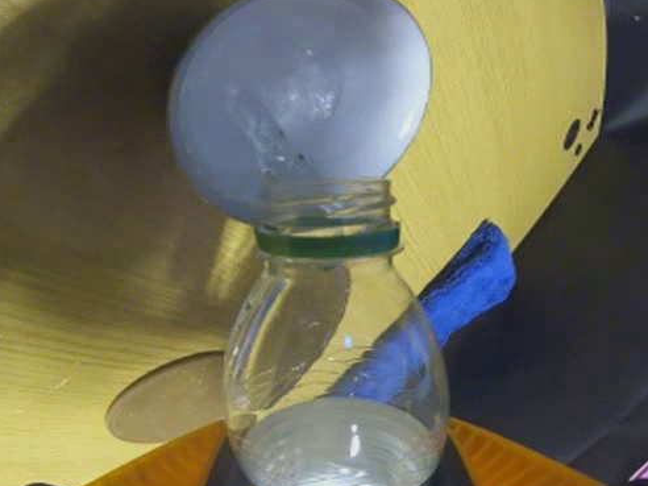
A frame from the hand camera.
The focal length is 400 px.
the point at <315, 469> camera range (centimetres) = 9.1
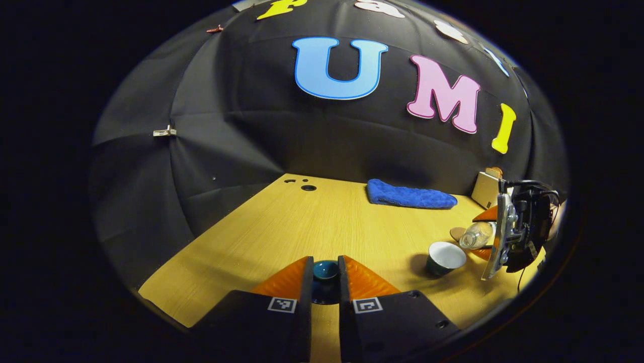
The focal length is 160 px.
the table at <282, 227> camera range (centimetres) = 34.8
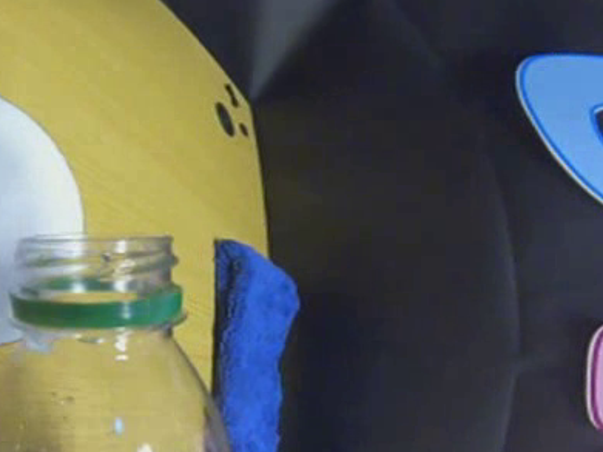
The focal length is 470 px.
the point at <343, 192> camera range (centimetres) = 54.7
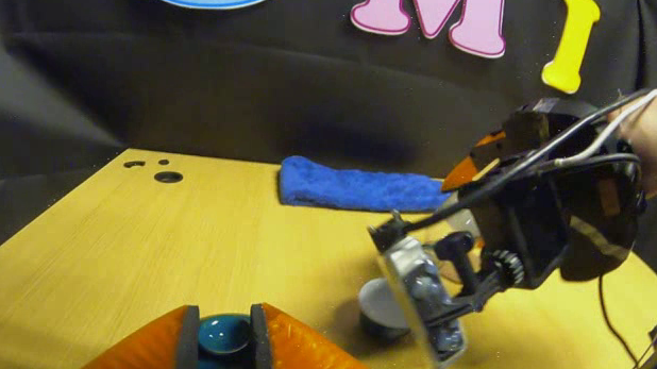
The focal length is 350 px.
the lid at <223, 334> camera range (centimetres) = 12.3
